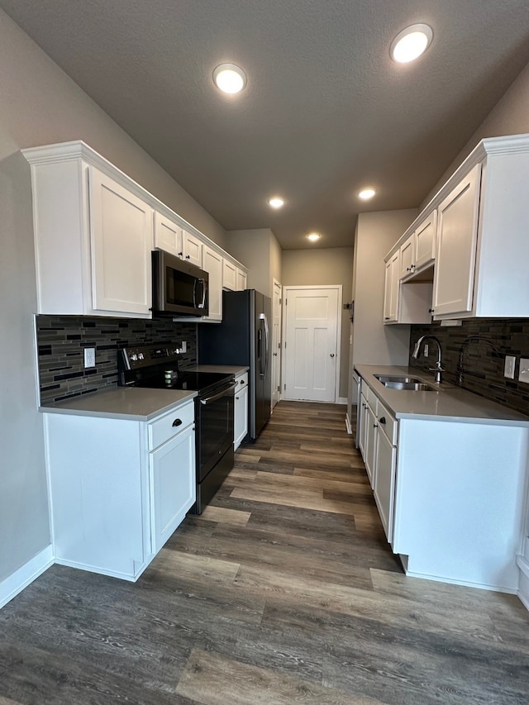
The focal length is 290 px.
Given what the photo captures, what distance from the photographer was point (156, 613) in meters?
1.38

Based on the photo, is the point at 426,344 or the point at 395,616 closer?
the point at 395,616

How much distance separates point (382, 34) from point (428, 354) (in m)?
2.58

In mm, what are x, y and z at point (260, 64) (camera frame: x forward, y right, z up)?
(1603, -21, 1603)

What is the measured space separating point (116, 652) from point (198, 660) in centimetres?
35

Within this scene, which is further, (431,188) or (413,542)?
(431,188)

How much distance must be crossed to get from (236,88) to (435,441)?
92.8 inches

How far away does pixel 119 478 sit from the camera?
1515 millimetres

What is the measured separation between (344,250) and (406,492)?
4460 millimetres

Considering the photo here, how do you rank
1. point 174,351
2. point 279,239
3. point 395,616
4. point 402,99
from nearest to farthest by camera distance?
point 395,616 → point 402,99 → point 174,351 → point 279,239

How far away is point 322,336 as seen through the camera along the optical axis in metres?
5.32

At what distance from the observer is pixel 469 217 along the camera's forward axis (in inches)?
58.2

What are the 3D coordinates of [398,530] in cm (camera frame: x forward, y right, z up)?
(162, 76, -100)

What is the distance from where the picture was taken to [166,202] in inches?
107

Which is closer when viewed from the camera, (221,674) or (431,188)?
(221,674)

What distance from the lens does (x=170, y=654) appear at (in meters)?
1.22

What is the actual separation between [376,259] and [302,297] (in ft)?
6.01

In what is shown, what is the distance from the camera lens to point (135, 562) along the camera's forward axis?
155 centimetres

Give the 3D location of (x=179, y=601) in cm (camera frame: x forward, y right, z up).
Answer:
(146, -43, -126)

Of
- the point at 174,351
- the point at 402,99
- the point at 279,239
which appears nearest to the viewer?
the point at 402,99

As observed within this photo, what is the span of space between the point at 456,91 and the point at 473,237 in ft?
3.52

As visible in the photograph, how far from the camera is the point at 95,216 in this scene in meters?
1.49

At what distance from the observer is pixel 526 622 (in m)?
1.37
